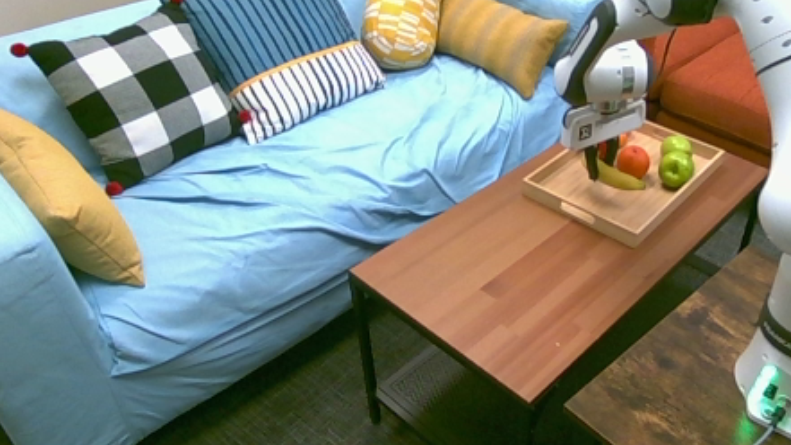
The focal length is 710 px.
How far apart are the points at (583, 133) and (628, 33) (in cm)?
33.1
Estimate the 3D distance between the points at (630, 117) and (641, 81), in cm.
20.1
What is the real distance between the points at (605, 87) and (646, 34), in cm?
16.3
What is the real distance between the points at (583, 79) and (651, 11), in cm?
19.7
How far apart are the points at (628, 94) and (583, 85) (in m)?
0.10
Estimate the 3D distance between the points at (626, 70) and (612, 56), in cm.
3.6
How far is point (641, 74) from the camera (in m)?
1.26
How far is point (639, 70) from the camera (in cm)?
125.7
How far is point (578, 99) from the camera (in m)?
1.25
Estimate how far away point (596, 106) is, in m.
1.39
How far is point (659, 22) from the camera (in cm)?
107.3
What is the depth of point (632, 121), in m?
1.47
